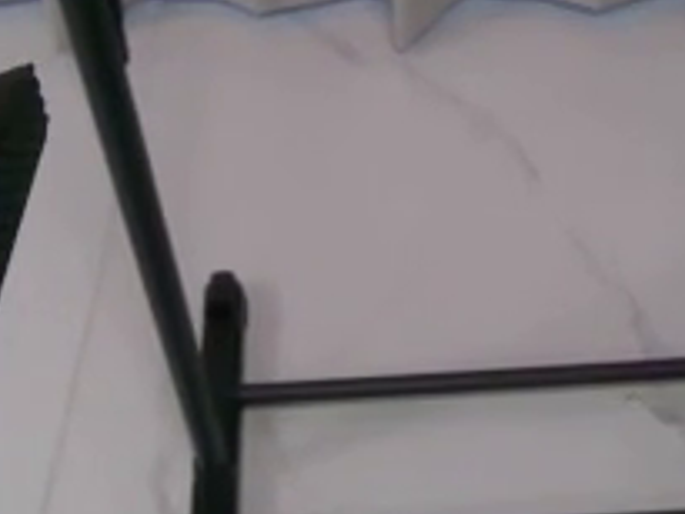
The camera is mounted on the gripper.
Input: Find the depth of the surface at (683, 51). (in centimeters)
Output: I'd say 129.5 cm.
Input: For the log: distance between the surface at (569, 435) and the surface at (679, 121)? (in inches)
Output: Estimated: 17.2 in.
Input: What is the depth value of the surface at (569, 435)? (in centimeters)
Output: That's 96.5 cm.
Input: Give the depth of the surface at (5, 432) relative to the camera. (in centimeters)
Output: Looks like 99.5 cm.
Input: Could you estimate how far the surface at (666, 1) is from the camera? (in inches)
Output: I'd estimate 53.4 in.
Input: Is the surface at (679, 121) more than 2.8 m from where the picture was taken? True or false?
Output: false
